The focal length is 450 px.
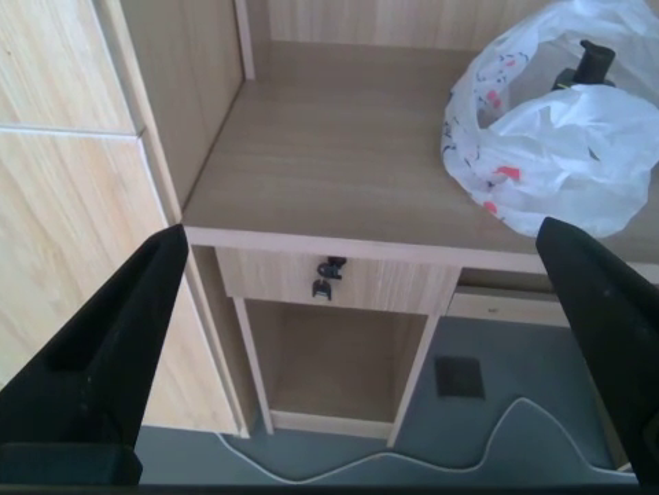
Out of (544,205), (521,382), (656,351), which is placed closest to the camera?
(656,351)

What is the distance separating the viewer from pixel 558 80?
1.606 ft

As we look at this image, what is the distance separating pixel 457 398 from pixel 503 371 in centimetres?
12.5

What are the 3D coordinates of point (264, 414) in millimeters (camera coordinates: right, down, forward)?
(-120, 311, 835)

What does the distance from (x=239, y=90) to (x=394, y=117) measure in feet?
0.693

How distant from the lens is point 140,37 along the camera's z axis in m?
0.345

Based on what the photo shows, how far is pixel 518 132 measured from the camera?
0.378m

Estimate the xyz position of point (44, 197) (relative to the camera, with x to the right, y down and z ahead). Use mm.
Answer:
(-279, -49, 438)

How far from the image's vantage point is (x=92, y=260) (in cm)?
50.0

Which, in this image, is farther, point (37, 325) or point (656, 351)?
point (37, 325)

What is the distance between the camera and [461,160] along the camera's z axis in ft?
1.540

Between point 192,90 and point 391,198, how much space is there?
9.27 inches

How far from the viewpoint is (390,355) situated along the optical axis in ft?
3.003

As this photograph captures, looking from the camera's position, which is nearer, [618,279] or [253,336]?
[618,279]

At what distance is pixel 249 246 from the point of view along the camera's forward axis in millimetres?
455

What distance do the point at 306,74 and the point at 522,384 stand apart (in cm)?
78.8

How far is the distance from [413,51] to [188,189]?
423 millimetres

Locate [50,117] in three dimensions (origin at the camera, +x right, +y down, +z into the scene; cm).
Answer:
(-23.2, -10.8, 37.2)

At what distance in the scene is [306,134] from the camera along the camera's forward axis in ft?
1.815

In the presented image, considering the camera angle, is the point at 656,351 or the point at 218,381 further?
the point at 218,381

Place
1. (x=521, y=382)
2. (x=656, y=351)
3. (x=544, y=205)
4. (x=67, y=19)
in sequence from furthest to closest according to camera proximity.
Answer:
(x=521, y=382)
(x=544, y=205)
(x=67, y=19)
(x=656, y=351)

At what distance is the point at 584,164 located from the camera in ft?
1.267

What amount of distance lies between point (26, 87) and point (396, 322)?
2.391 feet
